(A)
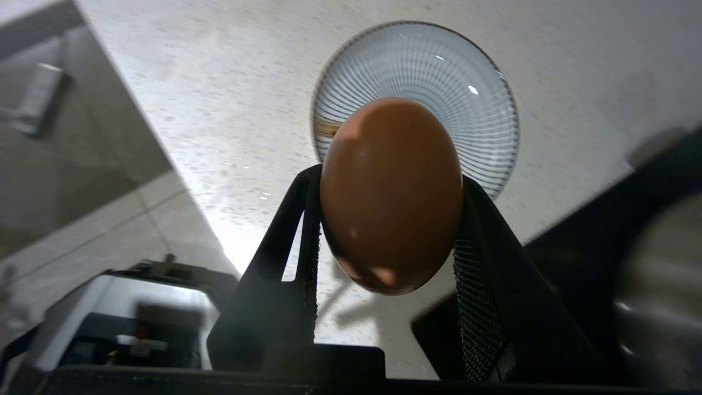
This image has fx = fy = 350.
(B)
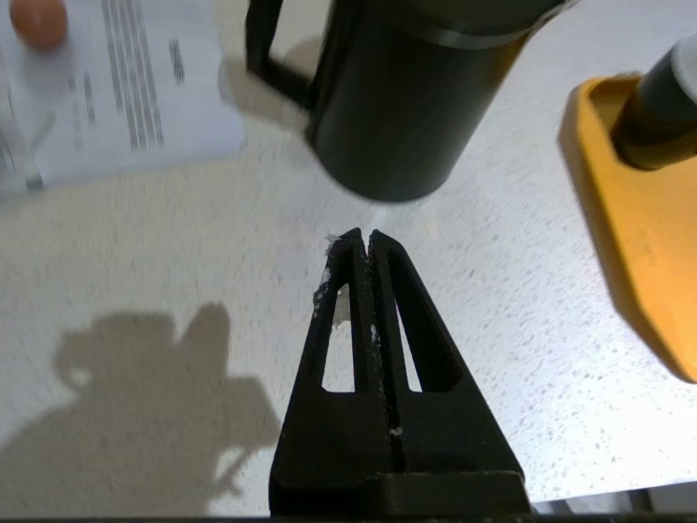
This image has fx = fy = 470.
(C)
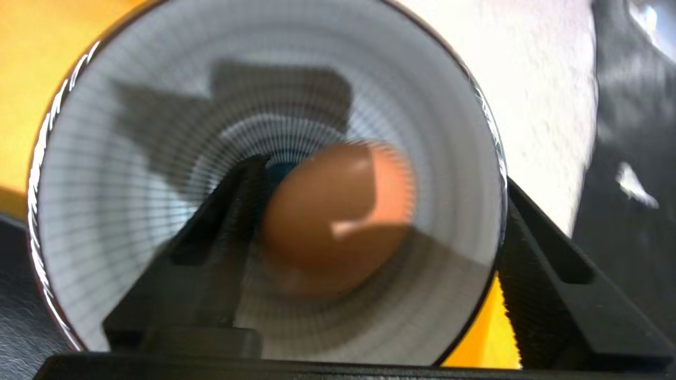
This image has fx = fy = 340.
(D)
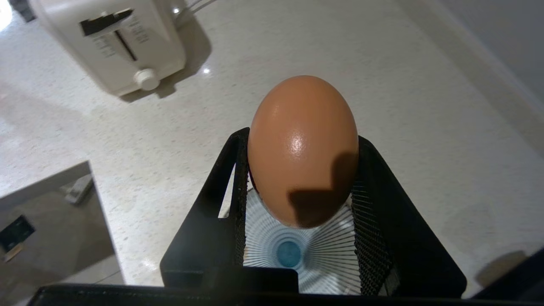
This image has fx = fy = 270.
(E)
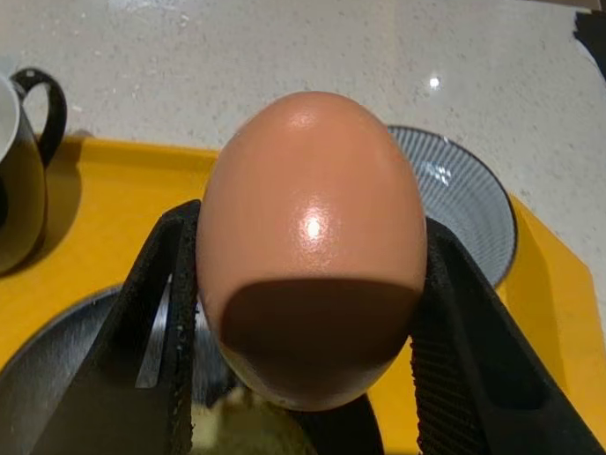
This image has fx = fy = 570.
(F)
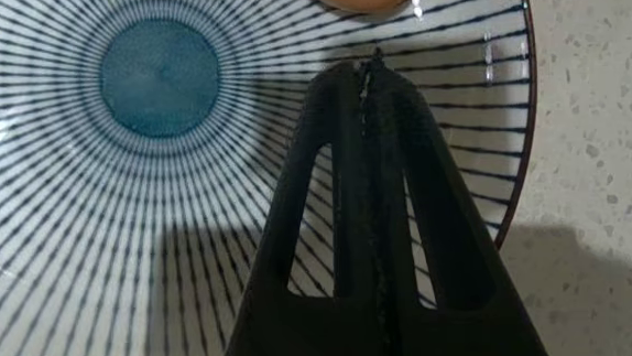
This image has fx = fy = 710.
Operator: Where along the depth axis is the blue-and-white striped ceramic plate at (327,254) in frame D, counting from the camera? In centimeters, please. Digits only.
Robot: 33.8
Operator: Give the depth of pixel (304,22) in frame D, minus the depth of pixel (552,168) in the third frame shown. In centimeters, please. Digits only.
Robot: 27.1
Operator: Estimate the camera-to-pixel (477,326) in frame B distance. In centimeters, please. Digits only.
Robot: 38.9
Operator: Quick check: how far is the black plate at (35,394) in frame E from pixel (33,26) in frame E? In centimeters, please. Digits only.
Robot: 27.7
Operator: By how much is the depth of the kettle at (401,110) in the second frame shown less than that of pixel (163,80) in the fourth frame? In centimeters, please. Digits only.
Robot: 14.1
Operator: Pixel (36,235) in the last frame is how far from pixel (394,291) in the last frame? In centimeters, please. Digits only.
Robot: 11.7
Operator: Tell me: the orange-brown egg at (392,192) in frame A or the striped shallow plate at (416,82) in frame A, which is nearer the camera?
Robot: orange-brown egg
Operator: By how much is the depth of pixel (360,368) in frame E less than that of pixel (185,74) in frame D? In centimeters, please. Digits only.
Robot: 35.1
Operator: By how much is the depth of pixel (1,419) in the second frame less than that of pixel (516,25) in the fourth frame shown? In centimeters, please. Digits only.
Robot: 7.1
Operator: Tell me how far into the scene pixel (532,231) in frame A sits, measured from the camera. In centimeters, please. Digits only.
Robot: 34.4
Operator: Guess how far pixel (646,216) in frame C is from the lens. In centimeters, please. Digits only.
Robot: 27.0
